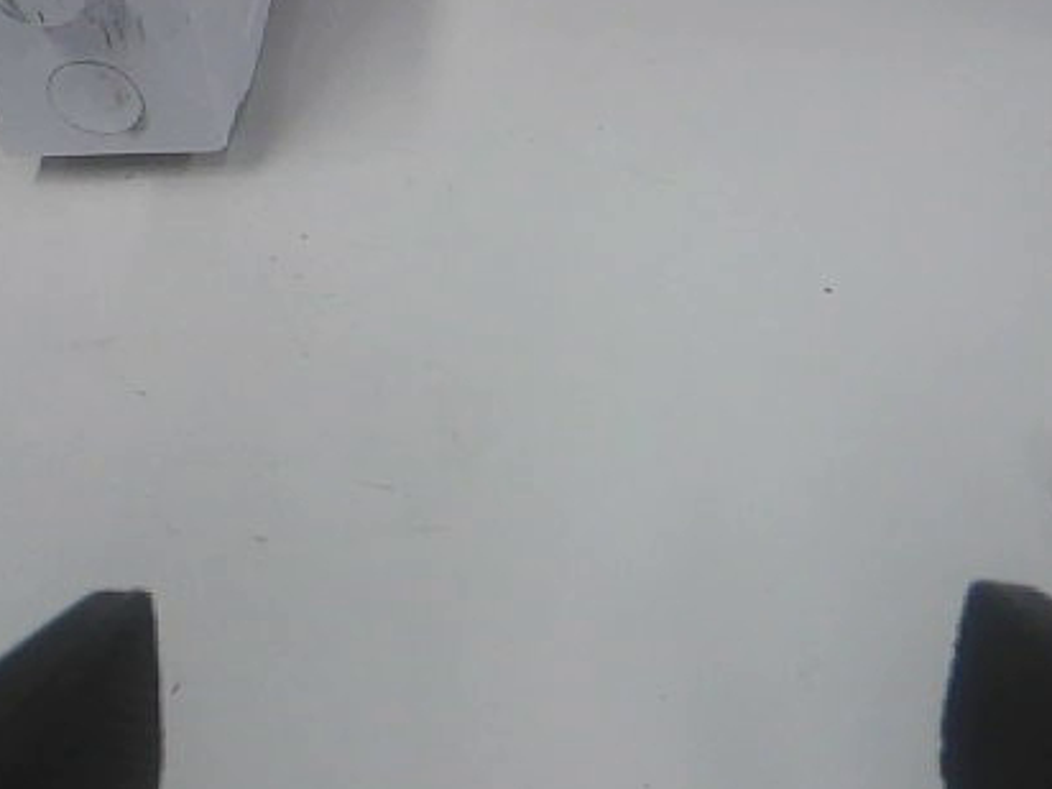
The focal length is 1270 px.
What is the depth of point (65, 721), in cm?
9.7
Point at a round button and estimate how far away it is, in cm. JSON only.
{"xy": [98, 100], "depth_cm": 50.5}
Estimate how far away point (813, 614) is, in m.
0.393
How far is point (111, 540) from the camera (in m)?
0.420
